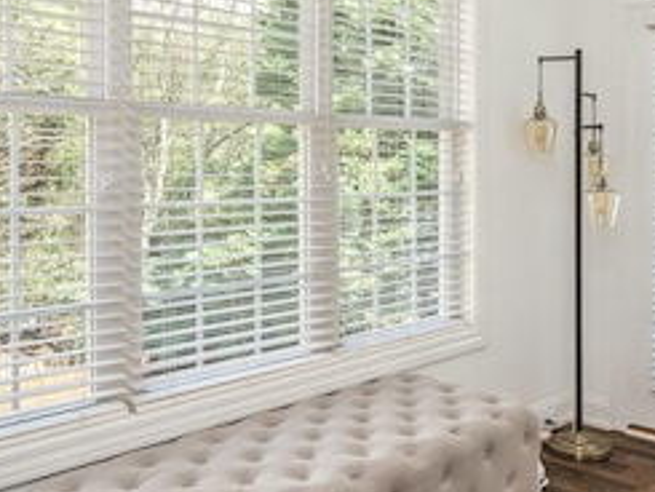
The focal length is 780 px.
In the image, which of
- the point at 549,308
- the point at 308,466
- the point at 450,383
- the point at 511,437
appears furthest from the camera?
the point at 549,308

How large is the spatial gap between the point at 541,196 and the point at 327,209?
55.7 inches

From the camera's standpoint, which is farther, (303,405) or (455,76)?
(455,76)

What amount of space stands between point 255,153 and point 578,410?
2.11 metres

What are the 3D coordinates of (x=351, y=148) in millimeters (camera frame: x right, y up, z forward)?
(103, 389, 3064)

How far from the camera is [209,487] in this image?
6.89 feet

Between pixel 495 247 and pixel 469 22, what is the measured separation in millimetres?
1043

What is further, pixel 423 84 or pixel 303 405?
pixel 423 84

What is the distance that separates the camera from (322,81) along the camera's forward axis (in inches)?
113

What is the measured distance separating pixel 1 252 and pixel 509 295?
2.36m

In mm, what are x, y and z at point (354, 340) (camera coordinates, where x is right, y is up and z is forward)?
(115, -366, 3121)

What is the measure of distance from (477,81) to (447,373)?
51.4 inches

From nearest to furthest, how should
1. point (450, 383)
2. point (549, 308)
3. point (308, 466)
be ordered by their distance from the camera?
point (308, 466) → point (450, 383) → point (549, 308)

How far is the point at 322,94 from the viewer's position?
288 cm

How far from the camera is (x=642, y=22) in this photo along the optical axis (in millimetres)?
3702

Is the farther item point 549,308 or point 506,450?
point 549,308

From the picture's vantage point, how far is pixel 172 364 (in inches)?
99.8

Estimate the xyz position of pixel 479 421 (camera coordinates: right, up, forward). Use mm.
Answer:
(511, -571, 2610)

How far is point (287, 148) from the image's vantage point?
2.82m

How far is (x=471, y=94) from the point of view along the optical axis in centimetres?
348

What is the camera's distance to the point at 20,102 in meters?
2.13

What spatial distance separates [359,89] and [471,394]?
4.05 ft

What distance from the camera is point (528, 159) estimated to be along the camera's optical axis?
3.77m
